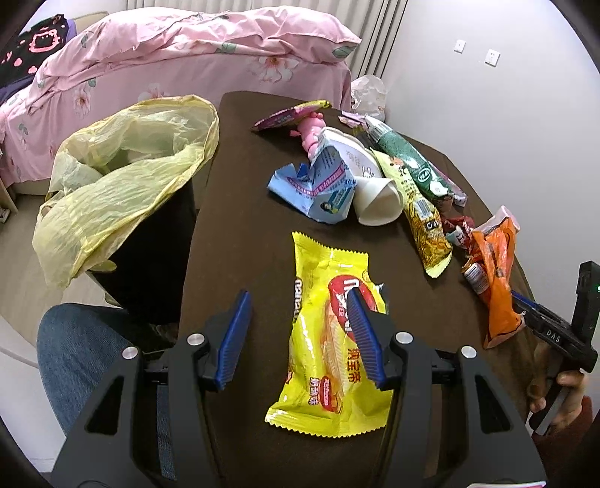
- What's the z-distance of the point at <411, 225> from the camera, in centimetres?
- 21.4 cm
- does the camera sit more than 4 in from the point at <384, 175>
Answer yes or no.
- yes
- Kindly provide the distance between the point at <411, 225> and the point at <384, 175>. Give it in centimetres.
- 6.4 cm
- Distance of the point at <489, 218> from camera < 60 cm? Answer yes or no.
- yes
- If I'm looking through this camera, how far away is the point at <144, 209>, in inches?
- 6.5 in
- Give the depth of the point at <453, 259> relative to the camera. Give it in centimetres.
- 22.4 cm
